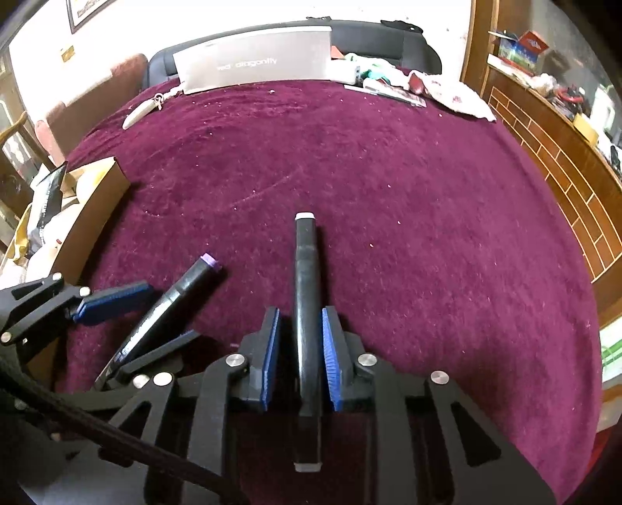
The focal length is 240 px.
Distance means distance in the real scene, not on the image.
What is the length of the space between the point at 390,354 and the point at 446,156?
0.697 feet

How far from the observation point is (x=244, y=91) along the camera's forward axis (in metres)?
0.318

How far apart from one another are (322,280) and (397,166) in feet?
0.436

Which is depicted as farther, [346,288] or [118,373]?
[346,288]

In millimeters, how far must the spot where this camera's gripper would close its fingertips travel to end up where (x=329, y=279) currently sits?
30

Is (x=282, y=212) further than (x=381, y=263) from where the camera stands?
Yes

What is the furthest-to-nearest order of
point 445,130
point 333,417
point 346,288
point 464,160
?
point 445,130 → point 464,160 → point 346,288 → point 333,417

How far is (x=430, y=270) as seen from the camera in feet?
0.452

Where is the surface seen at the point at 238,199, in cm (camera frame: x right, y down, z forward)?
(-4.7, -4.4, 18.1)

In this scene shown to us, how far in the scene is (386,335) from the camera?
0.119 m

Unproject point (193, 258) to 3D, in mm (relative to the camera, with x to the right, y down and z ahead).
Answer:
(-72, 2, 152)

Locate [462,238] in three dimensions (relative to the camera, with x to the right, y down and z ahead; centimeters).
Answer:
(12.2, -1.3, 14.9)

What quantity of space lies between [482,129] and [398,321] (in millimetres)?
344

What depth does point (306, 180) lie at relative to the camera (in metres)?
0.187

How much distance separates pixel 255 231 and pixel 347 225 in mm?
63

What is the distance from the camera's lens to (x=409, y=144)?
215 mm

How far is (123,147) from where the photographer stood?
0.890 feet

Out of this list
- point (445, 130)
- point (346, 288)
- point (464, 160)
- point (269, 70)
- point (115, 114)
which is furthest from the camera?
point (115, 114)

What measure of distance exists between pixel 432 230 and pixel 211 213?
0.544ft

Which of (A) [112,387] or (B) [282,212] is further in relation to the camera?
(B) [282,212]

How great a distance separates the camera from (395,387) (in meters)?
0.061

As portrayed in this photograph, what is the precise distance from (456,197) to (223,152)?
0.225 meters

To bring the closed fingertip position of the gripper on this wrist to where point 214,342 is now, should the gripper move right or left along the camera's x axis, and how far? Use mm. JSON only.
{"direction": "left", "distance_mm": 48}

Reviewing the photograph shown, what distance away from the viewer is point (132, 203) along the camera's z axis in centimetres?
19.2

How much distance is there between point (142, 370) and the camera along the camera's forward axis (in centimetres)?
8.4

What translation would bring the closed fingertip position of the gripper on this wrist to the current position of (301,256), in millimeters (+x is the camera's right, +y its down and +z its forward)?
(1, -36, 4)

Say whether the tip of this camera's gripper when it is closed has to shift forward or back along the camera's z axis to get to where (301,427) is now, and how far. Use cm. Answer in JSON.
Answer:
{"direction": "back", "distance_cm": 4.7}
